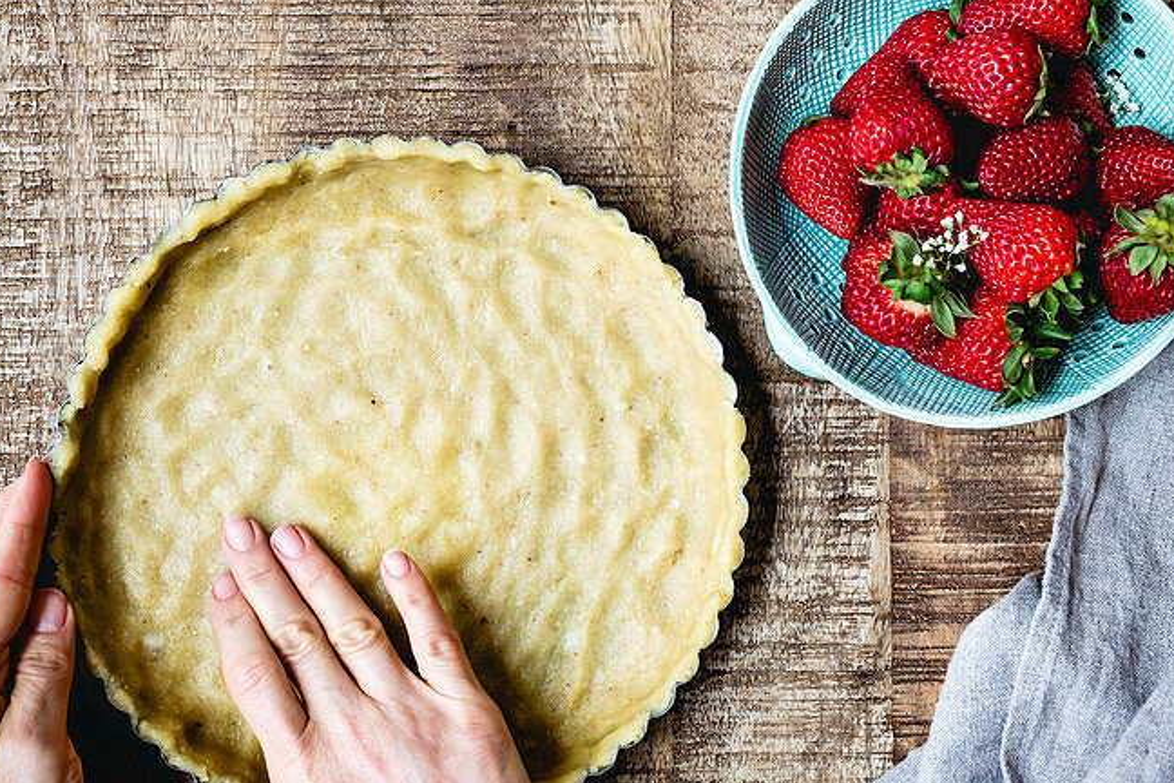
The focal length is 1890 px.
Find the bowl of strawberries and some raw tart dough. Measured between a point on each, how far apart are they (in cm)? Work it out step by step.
Bowl of strawberries: at (979, 176), depth ≈ 69.1 cm
Raw tart dough: at (406, 437), depth ≈ 72.6 cm
Gap in the image plane ≈ 23.5 cm
Depth gap = 72.6 − 69.1 = 3.5 cm
Total distance = √(gap in the image plane² + depth gap²) = √(23.5² + 3.5²) = 23.8 cm
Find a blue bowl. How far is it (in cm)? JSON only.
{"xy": [816, 256], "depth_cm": 73.6}
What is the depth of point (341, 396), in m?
0.726
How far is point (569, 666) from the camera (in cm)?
73.1
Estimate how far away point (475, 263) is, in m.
0.728
